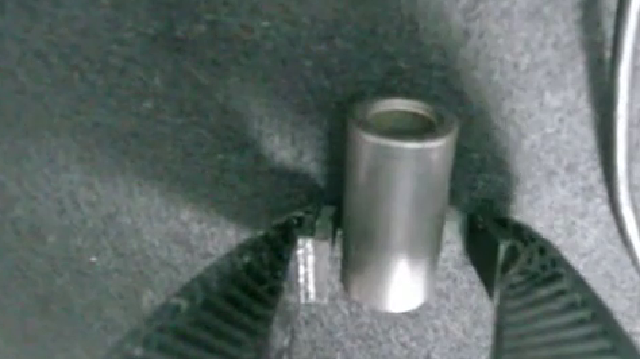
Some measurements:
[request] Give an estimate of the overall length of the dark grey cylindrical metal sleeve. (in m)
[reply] Estimated 0.048 meters.
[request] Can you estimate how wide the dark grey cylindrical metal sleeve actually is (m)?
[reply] Approximately 0.022 meters.
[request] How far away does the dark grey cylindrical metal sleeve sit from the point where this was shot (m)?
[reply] 0.122 meters.
